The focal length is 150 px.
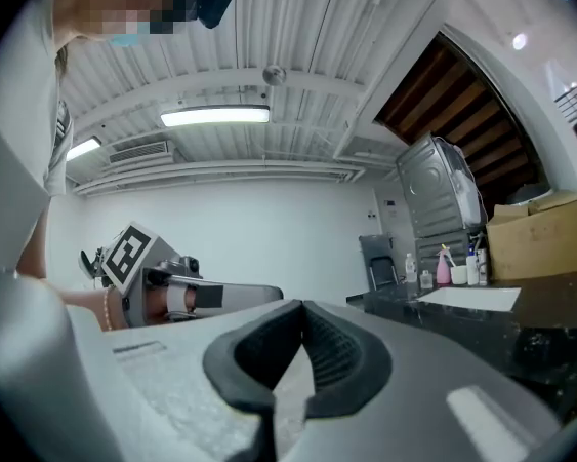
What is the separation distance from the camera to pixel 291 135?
210.3cm

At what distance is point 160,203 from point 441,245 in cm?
383.4

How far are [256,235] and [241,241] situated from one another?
0.258 meters

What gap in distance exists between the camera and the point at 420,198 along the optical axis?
3.483 feet

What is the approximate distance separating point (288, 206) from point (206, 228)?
4.558ft

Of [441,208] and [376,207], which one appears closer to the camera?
[441,208]

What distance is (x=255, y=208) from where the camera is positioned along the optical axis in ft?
8.304

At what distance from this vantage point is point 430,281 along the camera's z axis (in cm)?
64.1

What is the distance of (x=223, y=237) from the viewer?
237.2 cm

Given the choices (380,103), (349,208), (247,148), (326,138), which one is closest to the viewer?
(380,103)

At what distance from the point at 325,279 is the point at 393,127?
247.9 centimetres

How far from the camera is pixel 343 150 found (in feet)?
7.073

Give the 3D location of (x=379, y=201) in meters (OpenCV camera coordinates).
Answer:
(1.907, -0.606, 2.881)

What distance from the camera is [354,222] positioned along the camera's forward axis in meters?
2.694

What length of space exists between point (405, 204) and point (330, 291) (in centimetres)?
263.1

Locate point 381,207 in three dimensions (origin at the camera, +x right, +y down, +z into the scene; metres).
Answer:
(1.934, -0.471, 2.855)

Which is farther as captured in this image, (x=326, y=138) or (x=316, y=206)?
(x=316, y=206)

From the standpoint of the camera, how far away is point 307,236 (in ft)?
8.292

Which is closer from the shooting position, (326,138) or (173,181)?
(326,138)

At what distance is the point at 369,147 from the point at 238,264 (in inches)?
116.64

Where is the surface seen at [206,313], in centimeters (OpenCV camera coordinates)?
(-7.0, 7.0, 11.7)

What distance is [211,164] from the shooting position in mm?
2132

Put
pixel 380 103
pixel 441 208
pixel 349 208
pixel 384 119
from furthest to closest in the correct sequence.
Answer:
pixel 349 208, pixel 384 119, pixel 380 103, pixel 441 208
